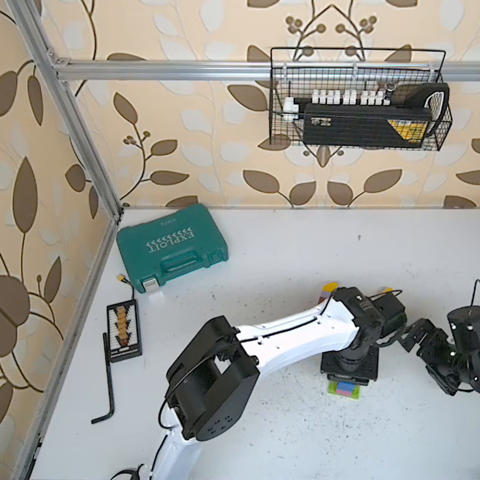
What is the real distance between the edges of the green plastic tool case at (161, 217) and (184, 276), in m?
0.180
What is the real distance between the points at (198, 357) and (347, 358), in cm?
28.8
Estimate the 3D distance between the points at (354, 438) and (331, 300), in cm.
37.4
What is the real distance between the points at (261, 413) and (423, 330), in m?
0.364
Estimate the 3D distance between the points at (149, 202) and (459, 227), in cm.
89.3
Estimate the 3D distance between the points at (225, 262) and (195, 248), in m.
0.087
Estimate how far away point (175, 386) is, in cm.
53.4
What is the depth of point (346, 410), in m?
0.879
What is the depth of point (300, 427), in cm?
85.6
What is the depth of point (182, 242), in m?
1.094
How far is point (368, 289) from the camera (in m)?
1.053
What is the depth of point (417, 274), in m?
1.089
